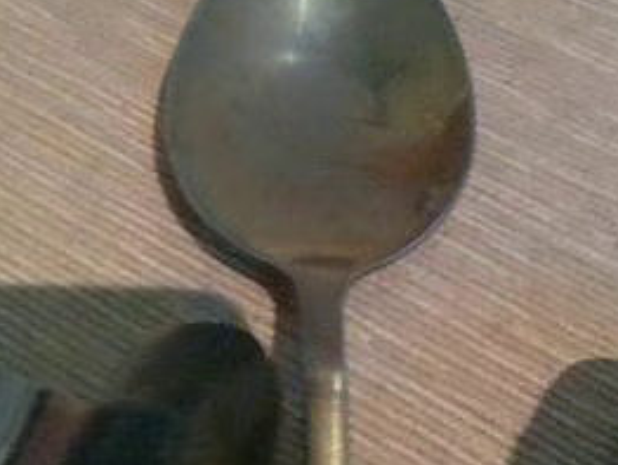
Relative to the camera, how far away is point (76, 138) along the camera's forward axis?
5.54 inches

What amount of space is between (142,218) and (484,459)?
56mm

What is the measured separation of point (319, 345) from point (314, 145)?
0.030 metres

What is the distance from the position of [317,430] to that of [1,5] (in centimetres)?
9.0

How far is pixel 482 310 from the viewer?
12.0cm

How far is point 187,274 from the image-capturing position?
12.6 centimetres

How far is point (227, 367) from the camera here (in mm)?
97

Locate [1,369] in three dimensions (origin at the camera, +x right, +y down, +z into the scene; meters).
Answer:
(-0.038, 0.017, 0.122)

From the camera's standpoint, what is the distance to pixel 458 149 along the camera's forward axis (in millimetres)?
136

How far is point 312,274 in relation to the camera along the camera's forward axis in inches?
4.98

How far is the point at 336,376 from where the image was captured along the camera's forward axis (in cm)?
11.8

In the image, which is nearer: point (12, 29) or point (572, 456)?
point (572, 456)

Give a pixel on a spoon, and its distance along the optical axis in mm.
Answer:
[314, 86], 138 mm

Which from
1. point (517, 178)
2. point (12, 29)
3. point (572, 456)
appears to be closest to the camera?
point (572, 456)

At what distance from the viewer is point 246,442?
0.097 m

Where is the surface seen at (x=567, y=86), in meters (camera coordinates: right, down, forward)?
(0.038, -0.021, 0.138)

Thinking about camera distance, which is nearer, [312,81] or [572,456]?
[572,456]
